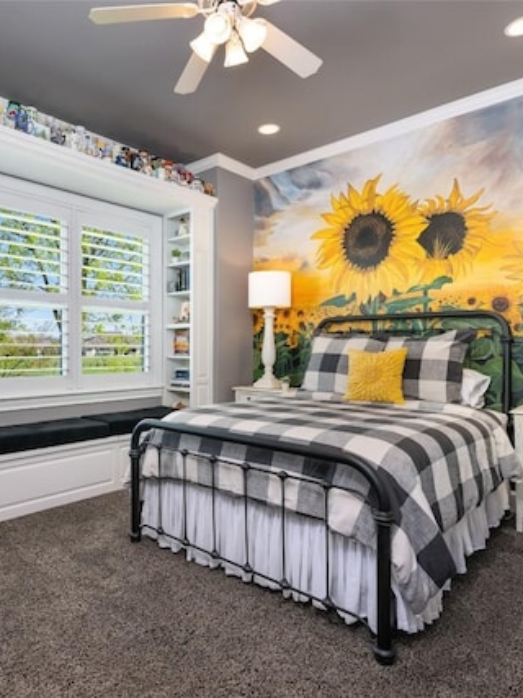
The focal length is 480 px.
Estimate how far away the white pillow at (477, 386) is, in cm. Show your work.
Endpoints: (474, 369), (474, 408)
Actual size: about 24.7 cm
Apparent size = 408 - 369 = 39 px
Depth = focal length * actual size / apparent size = 480 * 24.7 / 39 = 304.0 cm
